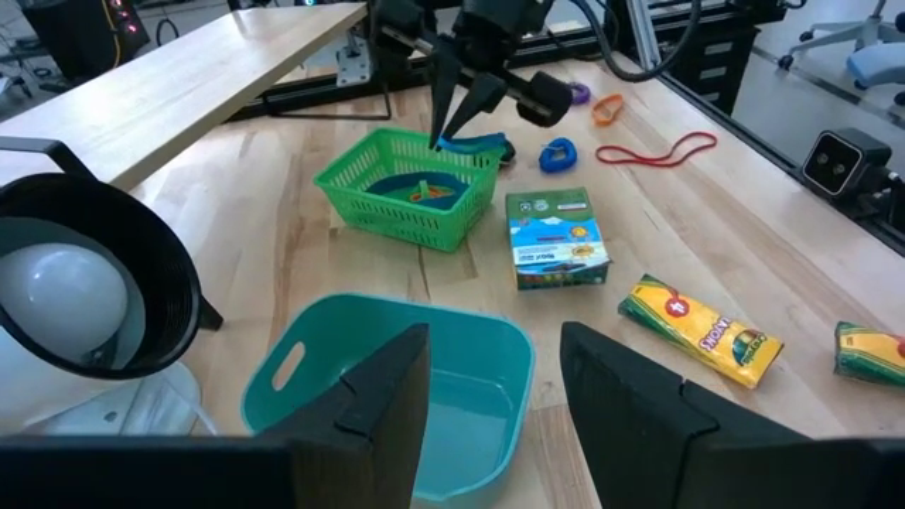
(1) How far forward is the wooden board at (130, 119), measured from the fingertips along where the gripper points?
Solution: About 27.4 centimetres along the axis.
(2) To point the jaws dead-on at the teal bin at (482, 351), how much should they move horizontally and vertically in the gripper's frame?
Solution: To line the gripper up with the teal bin at (482, 351) in its own frame, it should move 0.6 centimetres to the right and 9.8 centimetres down.
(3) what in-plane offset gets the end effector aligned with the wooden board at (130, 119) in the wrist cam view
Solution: Translate 26.7 centimetres to the left and 3.7 centimetres up.
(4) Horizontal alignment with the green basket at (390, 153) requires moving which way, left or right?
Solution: Left, as far as I can tell.
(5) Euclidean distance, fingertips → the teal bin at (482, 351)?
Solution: Something like 18.4 centimetres.
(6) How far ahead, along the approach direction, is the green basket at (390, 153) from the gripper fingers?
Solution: 40.7 centimetres ahead.
